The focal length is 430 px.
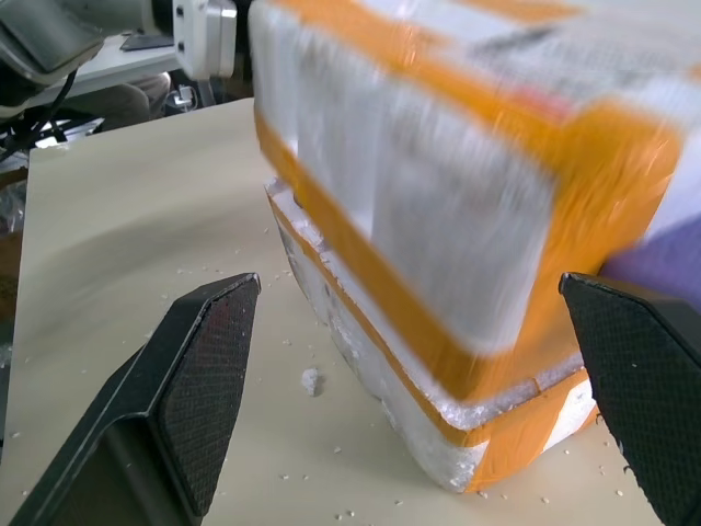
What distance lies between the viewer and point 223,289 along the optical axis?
0.085 meters

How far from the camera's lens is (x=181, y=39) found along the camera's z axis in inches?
10.45

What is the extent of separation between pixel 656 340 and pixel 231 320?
7.5cm

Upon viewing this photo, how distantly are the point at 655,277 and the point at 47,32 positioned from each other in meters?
0.371

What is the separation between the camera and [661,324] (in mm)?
69

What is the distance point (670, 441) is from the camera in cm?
6.7

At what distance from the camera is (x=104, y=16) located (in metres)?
0.289

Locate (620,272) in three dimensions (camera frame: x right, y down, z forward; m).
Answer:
(0.065, 0.002, 0.101)

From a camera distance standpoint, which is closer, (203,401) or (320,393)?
(203,401)

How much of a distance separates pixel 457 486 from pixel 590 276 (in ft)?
0.581

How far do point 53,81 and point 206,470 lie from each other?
0.348 meters

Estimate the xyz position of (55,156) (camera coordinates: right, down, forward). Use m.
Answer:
(-0.456, -0.169, 0.671)

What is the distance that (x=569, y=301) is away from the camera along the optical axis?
0.316ft

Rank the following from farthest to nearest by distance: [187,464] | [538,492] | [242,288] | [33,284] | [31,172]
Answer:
[31,172] → [33,284] → [538,492] → [242,288] → [187,464]

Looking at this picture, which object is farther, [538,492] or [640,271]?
[538,492]

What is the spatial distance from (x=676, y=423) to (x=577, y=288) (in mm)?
34

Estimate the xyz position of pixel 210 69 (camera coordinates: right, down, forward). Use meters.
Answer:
(-0.083, -0.120, 0.265)

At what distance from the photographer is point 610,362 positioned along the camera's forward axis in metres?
0.082

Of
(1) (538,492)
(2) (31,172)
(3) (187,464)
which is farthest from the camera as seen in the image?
(2) (31,172)

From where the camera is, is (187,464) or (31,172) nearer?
(187,464)

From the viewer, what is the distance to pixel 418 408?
0.201 metres

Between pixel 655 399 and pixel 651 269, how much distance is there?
4.1 centimetres

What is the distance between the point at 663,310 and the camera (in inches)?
2.82
